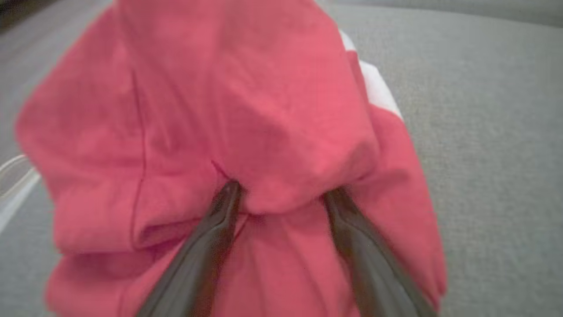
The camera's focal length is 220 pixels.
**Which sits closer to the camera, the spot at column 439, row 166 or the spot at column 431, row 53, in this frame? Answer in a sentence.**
I'd say the spot at column 439, row 166.

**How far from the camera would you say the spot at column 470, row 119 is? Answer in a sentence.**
I'd say 12.2 centimeters.

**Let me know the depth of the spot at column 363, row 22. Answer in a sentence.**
It's about 19.4 centimeters away.

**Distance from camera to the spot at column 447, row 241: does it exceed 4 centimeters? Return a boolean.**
True

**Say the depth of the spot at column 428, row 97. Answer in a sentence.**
It's 13.3 centimeters away.

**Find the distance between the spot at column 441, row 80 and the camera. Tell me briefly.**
Roughly 14.1 centimeters.

